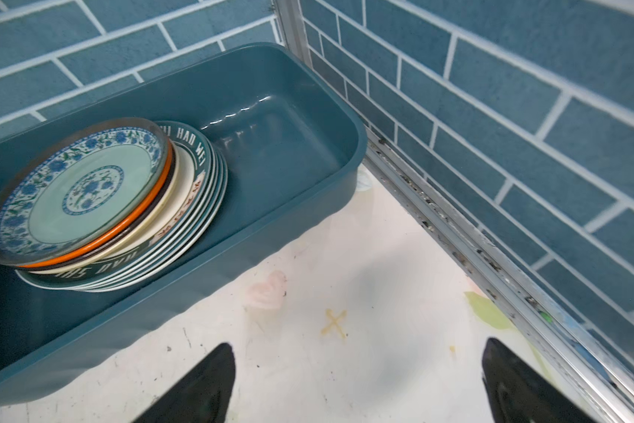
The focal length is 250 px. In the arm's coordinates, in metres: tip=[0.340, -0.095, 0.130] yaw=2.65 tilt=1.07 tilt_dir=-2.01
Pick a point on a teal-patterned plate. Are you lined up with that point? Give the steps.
Teal-patterned plate: pixel (82, 193)
Going straight down, the gripper lands at: (364, 374)
Error right in the image ≈ -0.259 m
Error up in the image ≈ 0.137 m
Image right, in the arm's axes = (cos(yaw), sin(yaw)) = (cos(2.65), sin(2.65)) = (-0.882, 0.472)
Image up, in the arm's axes = (-sin(yaw), cos(yaw)) = (-0.472, -0.882)
Move = error right · image right + error up · image up = -0.259 · (-0.882, 0.472) + 0.137 · (-0.472, -0.882) = (0.164, -0.243) m
Target = tip + move = (0.340, -0.095) + (0.164, -0.243) = (0.504, -0.338) m
Length of the move = √(0.164² + (-0.243)²) = 0.293 m
Lined up (within 0.02 m)? 0.293 ≥ 0.02, so no
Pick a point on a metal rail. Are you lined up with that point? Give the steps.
Metal rail: pixel (493, 254)
Going straight down, the gripper lands at: (364, 374)
Error right in the image ≈ 0.146 m
Error up in the image ≈ 0.109 m
Image right, in the arm's axes = (cos(yaw), sin(yaw)) = (cos(2.65), sin(2.65)) = (-0.882, 0.472)
Image up, in the arm's axes = (-sin(yaw), cos(yaw)) = (-0.472, -0.882)
Move = error right · image right + error up · image up = 0.146 · (-0.882, 0.472) + 0.109 · (-0.472, -0.882) = (-0.180, -0.027) m
Target = tip + move = (0.340, -0.095) + (-0.180, -0.027) = (0.160, -0.122) m
Length of the move = √((-0.180)² + (-0.027)²) = 0.182 m
Lined up (within 0.02 m)? 0.182 ≥ 0.02, so no
